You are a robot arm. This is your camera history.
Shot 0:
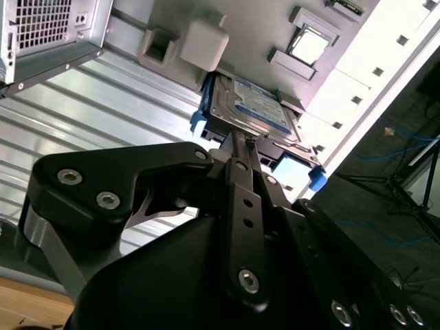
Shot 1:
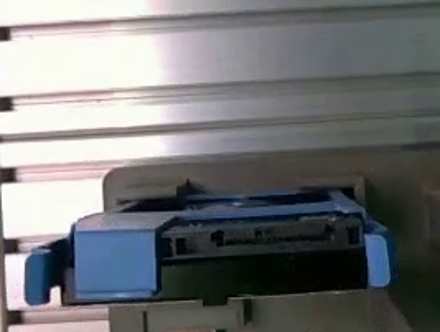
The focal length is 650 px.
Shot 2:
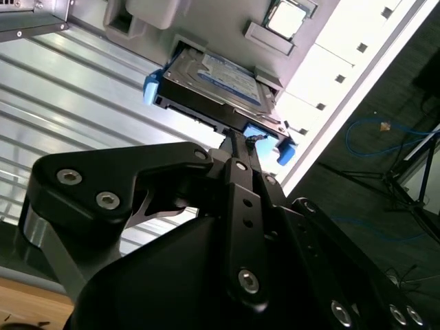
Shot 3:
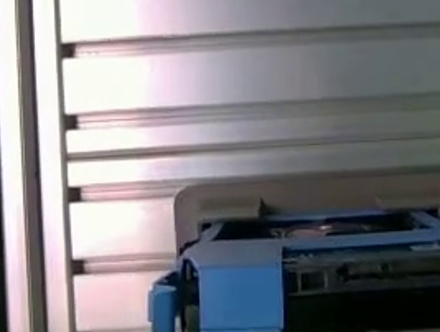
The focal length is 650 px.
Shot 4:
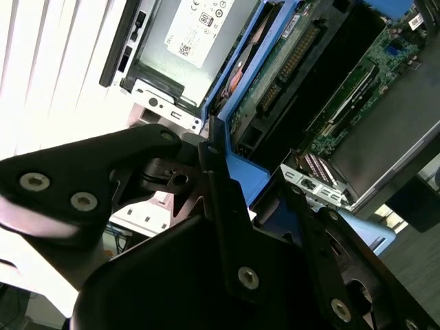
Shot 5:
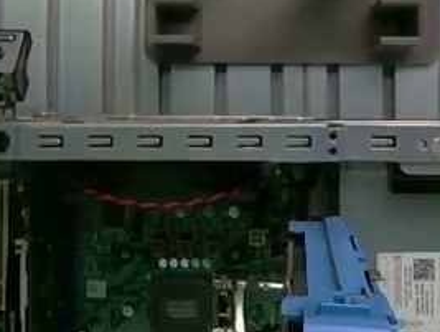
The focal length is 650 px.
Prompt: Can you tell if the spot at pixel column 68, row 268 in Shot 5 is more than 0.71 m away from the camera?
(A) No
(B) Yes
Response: A

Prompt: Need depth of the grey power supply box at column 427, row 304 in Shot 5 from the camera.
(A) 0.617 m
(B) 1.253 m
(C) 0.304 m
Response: C

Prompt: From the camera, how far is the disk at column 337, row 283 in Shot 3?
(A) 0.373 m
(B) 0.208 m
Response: B

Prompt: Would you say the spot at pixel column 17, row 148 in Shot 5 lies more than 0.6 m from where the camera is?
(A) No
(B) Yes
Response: A

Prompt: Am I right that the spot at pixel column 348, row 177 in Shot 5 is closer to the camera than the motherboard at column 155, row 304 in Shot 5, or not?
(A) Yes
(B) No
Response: A

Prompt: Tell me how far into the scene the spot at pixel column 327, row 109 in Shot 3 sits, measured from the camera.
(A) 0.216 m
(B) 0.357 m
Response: B

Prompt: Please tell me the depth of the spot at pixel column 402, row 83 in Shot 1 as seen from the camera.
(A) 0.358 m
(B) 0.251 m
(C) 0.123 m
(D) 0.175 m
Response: A

